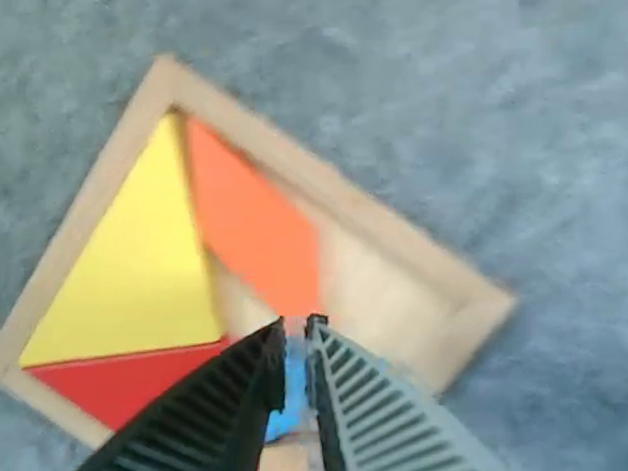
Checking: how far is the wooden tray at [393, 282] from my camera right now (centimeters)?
17.4 centimeters
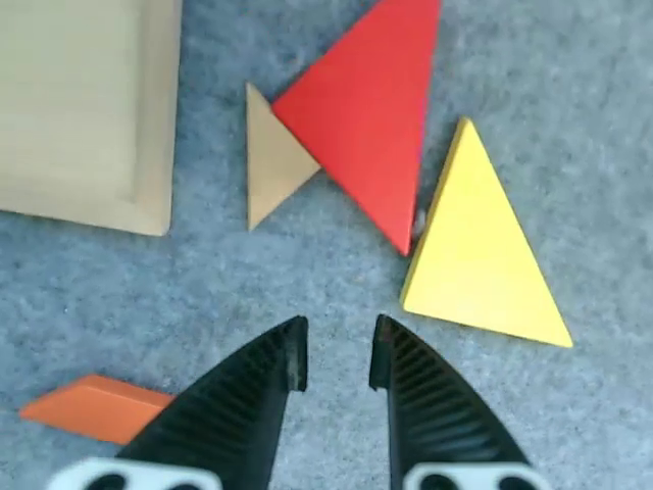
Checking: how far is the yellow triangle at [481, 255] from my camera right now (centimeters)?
16.3 centimeters
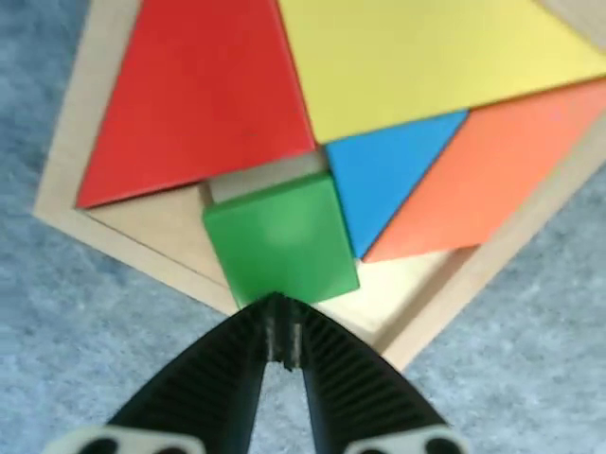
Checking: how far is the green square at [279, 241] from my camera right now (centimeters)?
12.0 centimeters
